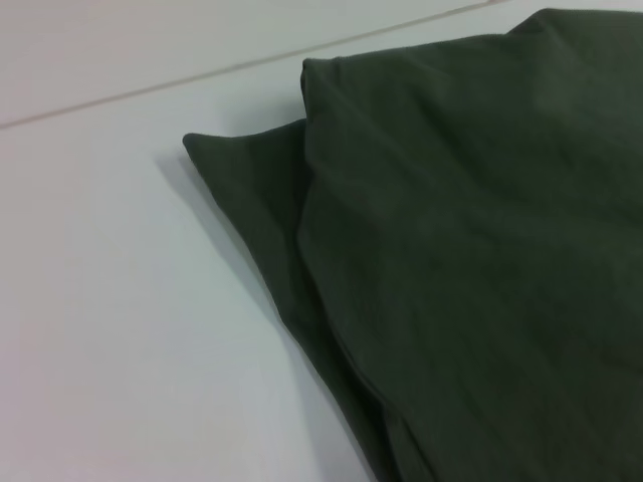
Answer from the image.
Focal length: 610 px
Input: Is it the case that the spot at pixel [290, 412] lies farther from the camera than the spot at pixel [241, 265]? Yes or no?
Output: No
Input: Please identify which of the spot at pixel [496, 46] and the spot at pixel [493, 289] is nearest the camera.
Output: The spot at pixel [493, 289]
Input: how much behind the spot at pixel [583, 403] is the shirt seen at [462, 252]
Report lengths in millimetres.
Output: 32 millimetres
Input: I need to know if the spot at pixel [163, 385] is closer than 100 millimetres to the camera. Yes or no?
Output: No
Input: How far away from the viewer does the spot at pixel [562, 33] sit (millimetres)?
Output: 310 millimetres
